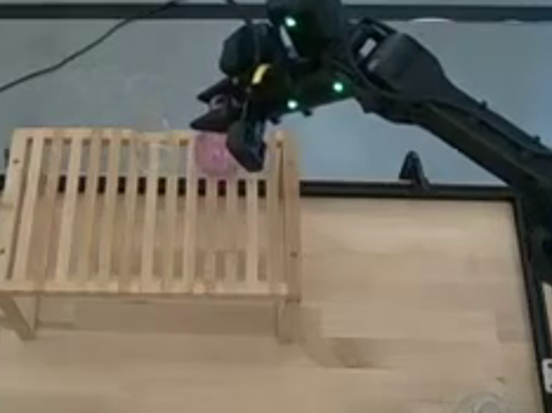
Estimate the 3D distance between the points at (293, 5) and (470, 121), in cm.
20.4
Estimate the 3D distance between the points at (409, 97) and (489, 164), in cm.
10.3
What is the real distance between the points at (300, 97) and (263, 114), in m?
0.054
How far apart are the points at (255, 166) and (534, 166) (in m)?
0.284
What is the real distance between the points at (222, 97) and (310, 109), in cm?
12.1
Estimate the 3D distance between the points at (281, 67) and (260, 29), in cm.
7.9
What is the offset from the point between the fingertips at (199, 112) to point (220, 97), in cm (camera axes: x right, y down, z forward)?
2.6, -1.4, -1.0
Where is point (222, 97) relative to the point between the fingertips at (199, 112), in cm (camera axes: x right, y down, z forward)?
2.9, -1.4, -1.0
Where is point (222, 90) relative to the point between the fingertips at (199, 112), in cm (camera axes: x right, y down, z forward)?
2.9, -2.0, -2.0
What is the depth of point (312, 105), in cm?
81.6
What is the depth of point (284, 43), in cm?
88.8
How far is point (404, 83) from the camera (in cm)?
72.3
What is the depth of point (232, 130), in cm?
80.8
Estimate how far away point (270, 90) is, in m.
0.807
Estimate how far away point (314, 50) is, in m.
0.757
